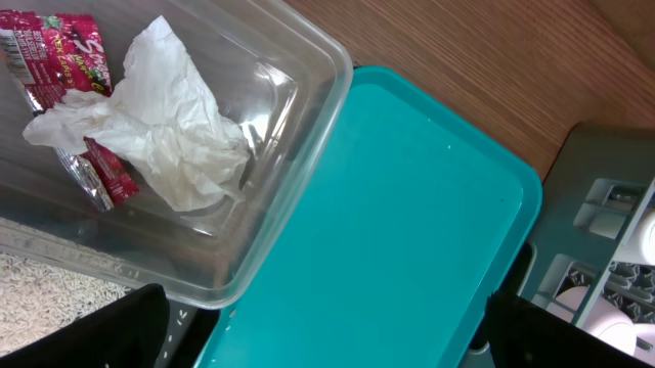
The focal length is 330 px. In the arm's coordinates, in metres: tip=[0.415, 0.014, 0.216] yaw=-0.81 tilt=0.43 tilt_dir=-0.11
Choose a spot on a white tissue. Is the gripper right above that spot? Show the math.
White tissue: at (158, 123)
Where the gripper would land: (246, 179)
Error right in the picture ≈ -0.064 m
Error up in the picture ≈ 0.050 m
Picture right, in the arm's axes = (cos(yaw), sin(yaw)) = (cos(-0.81), sin(-0.81)) = (0.689, -0.724)
Picture up, in the arm's axes = (-sin(yaw), cos(yaw)) = (0.724, 0.689)
Move = error right * picture right + error up * picture up = -0.064 * (0.689, -0.724) + 0.050 * (0.724, 0.689) = (-0.008, 0.081) m
Target = tip + move = (0.415, 0.014) + (-0.008, 0.081) = (0.407, 0.095) m
Distance to move = sqrt((-0.008)^2 + 0.081^2) = 0.081 m
Lined up (within 0.02 m)? 0.081 >= 0.02, so no
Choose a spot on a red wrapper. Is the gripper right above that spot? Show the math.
Red wrapper: at (51, 45)
Where the gripper would land: (246, 179)
Error right in the picture ≈ -0.126 m
Error up in the picture ≈ 0.101 m
Picture right, in the arm's axes = (cos(yaw), sin(yaw)) = (cos(-0.81), sin(-0.81)) = (0.689, -0.724)
Picture up, in the arm's axes = (-sin(yaw), cos(yaw)) = (0.724, 0.689)
Move = error right * picture right + error up * picture up = -0.126 * (0.689, -0.724) + 0.101 * (0.724, 0.689) = (-0.014, 0.161) m
Target = tip + move = (0.415, 0.014) + (-0.014, 0.161) = (0.401, 0.175) m
Distance to move = sqrt((-0.014)^2 + 0.161^2) = 0.162 m
Lined up (within 0.02 m)? 0.162 >= 0.02, so no
